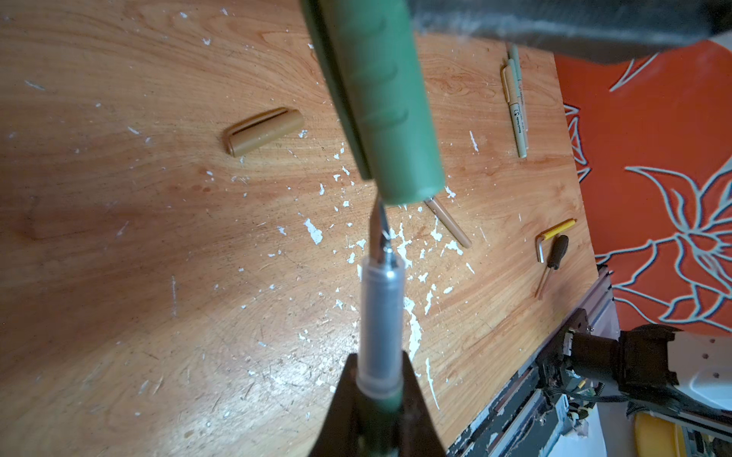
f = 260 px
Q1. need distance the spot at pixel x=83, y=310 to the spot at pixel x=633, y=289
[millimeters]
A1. Close to 893 millimeters.

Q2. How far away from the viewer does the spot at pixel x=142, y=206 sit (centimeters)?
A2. 15 centimeters from the camera.

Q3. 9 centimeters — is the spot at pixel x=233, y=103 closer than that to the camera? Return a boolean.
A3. false

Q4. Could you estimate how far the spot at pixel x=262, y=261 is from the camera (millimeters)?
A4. 180 millimeters from the camera.

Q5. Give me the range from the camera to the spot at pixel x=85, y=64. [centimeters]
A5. Looks like 14 centimeters.

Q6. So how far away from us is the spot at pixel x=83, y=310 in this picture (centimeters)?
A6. Somewhere near 13 centimeters.

